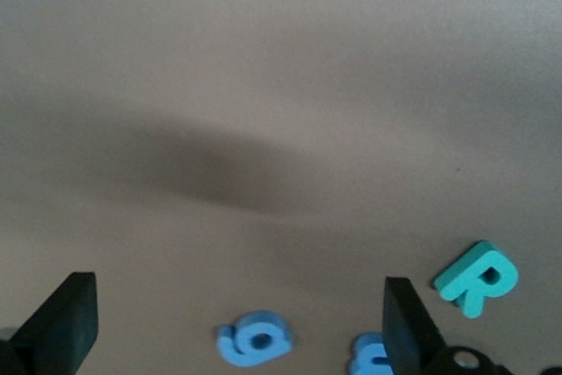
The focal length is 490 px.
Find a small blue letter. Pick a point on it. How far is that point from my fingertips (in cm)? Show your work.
Where the fingertips would meet: pixel (241, 300), depth ≈ 16.4 cm
Small blue letter: pixel (260, 337), depth ≈ 24.2 cm
Forward = object depth - fingertip depth = 24.2 - 16.4 = 7.8 cm
Right of the fingertips ≈ 0.5 cm
Down from the fingertips ≈ 4.8 cm
Straight-line distance = √(forward² + right² + down²) = √(7.8² + 0.5² + 4.8²) = 9.2 cm
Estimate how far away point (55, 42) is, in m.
0.192
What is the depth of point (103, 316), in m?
0.238
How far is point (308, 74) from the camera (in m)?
0.199
